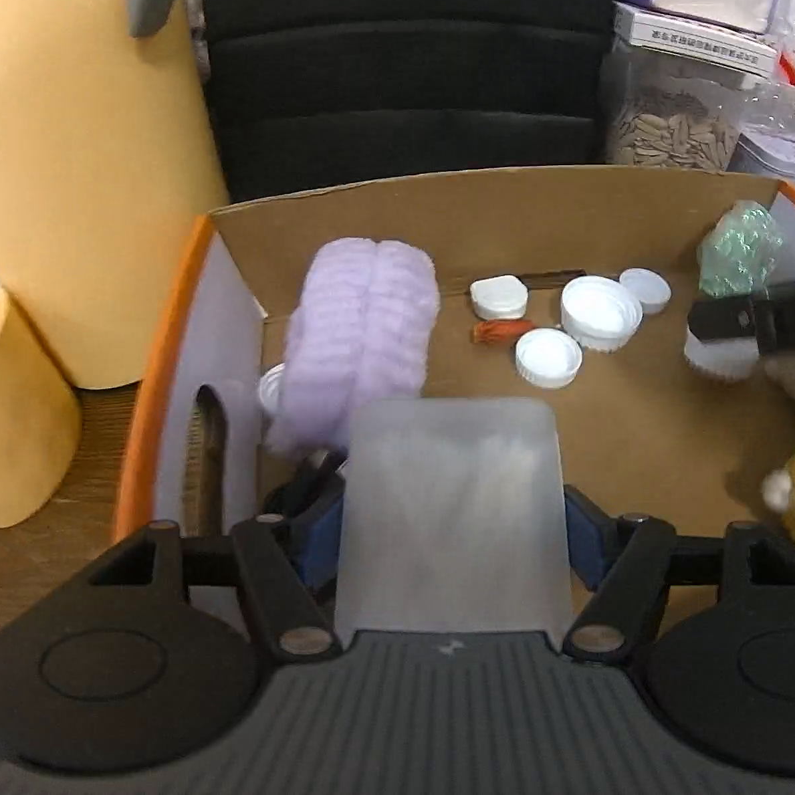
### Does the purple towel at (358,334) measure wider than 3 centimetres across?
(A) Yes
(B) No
(A) Yes

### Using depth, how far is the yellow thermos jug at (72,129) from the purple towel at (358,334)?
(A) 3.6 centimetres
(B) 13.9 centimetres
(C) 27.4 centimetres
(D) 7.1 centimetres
(B) 13.9 centimetres

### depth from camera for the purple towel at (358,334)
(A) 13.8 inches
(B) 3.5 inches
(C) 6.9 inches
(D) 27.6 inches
(C) 6.9 inches

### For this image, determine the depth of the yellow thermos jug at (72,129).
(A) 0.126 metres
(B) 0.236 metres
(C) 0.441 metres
(A) 0.126 metres

